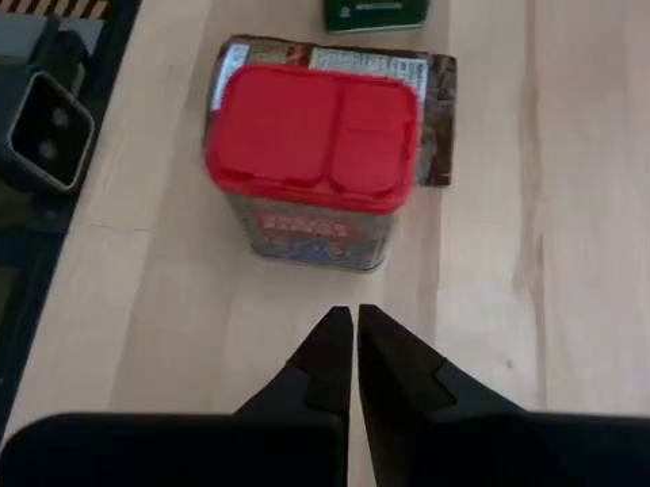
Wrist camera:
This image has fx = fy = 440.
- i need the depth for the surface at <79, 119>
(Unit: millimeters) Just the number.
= 212
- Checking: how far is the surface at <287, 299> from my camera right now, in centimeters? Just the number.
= 20.2
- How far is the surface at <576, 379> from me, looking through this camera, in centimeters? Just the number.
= 18.8
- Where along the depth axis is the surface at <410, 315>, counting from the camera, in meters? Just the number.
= 0.198
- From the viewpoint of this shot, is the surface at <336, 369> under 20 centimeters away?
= yes
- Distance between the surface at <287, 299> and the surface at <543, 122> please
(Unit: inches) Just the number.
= 6.2
